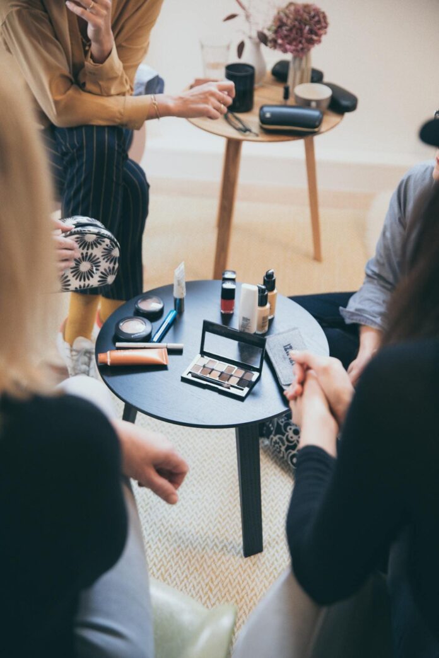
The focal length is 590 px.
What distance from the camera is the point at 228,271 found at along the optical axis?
4.38 feet

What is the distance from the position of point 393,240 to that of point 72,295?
84 cm

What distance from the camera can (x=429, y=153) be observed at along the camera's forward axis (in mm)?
2691

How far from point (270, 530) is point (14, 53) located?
1.33 metres

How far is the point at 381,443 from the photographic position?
1.80 feet

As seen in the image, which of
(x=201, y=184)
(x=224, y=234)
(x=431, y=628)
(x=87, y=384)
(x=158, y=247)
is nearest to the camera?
(x=431, y=628)

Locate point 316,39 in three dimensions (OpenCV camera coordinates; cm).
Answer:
(30, -90, 182)

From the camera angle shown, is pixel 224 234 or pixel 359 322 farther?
pixel 224 234

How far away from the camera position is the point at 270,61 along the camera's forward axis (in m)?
2.24

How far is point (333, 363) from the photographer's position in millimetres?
939

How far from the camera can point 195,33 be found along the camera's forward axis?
8.21ft

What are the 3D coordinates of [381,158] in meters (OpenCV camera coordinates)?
(0.74, -0.78, 2.69)

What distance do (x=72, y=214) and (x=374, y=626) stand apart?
4.10ft

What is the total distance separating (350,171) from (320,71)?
0.66m

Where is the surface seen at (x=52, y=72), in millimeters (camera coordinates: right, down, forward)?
(-419, -642, 1470)

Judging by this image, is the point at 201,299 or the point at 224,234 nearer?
the point at 201,299

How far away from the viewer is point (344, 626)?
2.14 ft

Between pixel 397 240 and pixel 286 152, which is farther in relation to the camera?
pixel 286 152

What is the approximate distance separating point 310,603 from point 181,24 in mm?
2450

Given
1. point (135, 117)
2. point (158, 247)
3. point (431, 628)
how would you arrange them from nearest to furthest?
1. point (431, 628)
2. point (135, 117)
3. point (158, 247)

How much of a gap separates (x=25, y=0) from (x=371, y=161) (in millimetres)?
1695

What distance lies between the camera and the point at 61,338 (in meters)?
1.71

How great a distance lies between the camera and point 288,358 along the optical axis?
3.90 ft
